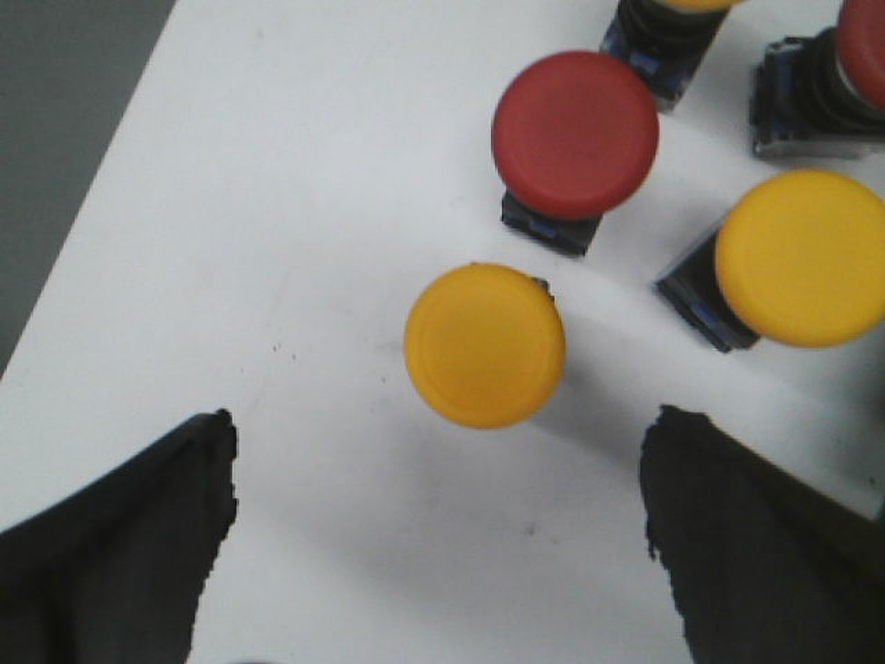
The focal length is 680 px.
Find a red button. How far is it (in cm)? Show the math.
Pixel: (575, 118)
Opposite edges: (575, 51), (575, 219)
Size in the image = 219 − 51 = 168 px
Actual size ≈ 3.9 cm
Distance from the camera = focal length × actual size ÷ size in the image = 680 × 3.9 ÷ 168 = 15.8 cm
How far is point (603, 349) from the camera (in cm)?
22.7
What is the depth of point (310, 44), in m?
0.247
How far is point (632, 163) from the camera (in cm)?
15.5
